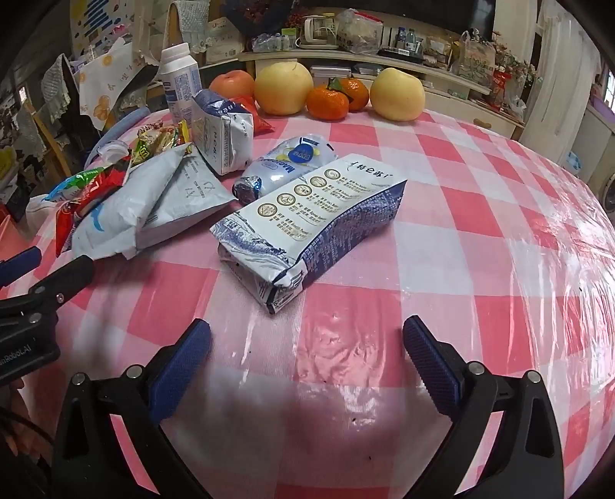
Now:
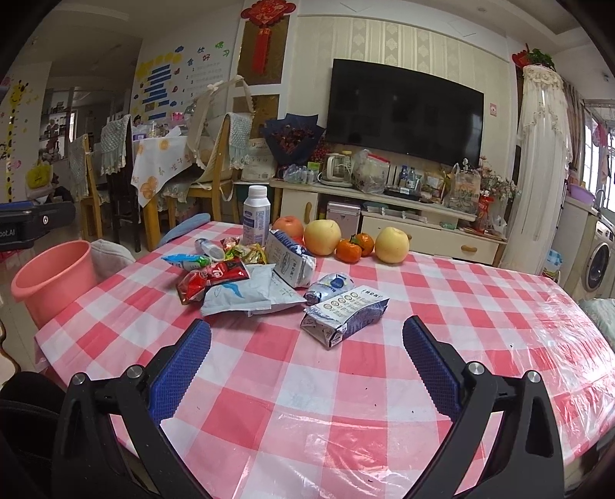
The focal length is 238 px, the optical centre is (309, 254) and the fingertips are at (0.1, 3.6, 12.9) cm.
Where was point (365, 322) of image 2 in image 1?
[358, 236]
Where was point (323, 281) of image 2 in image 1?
[275, 154]
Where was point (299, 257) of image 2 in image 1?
[219, 119]
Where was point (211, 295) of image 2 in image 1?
[75, 238]
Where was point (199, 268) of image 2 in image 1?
[78, 193]
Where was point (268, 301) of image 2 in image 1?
[131, 228]
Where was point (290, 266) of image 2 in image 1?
[211, 139]
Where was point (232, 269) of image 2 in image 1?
[107, 178]
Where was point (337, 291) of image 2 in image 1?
[297, 169]
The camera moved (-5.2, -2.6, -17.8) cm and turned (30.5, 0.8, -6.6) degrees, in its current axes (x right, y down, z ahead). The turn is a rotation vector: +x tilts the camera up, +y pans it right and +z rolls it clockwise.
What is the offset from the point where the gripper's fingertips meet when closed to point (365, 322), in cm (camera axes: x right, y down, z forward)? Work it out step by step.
Same point in image 1: (358, 236)
Lens distortion: too large to triangulate
Estimated depth ≈ 31.0 cm
Right of the camera ≈ 7.7 cm
Down from the camera ≈ 9.4 cm
Offset = (right, down, depth) - fingertips = (7.7, 9.4, 31.0) - (0.1, 3.6, 12.9) = (7.6, 5.8, 18.1) cm
If I closed now, would that point be between the fingertips? no
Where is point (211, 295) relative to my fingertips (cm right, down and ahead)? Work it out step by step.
Same point in image 1: (75, 238)
Lens distortion: too large to triangulate
Estimated depth ≈ 28.2 cm
Right of the camera ≈ -12.5 cm
Down from the camera ≈ 5.3 cm
Offset = (right, down, depth) - fingertips = (-12.5, 5.3, 28.2) - (0.1, 3.6, 12.9) = (-12.6, 1.7, 15.3) cm
If I closed now, would that point be between the fingertips? no
